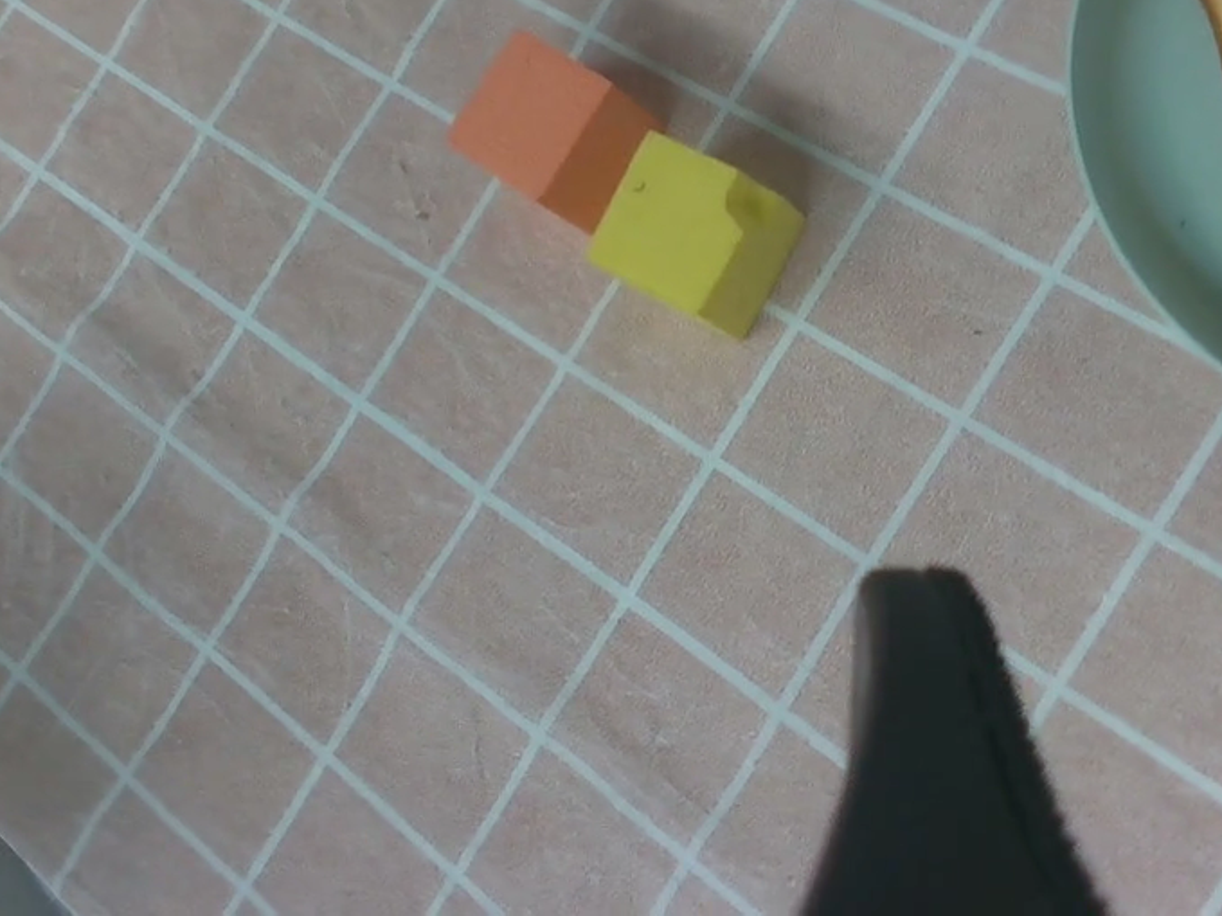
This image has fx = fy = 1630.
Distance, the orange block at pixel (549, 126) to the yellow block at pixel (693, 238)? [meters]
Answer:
0.050 meters.
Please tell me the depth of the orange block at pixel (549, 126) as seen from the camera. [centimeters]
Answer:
40.6 centimeters.
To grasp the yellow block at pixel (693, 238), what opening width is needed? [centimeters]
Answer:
4.6 centimeters.
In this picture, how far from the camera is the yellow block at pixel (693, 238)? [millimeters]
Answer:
384 millimeters.
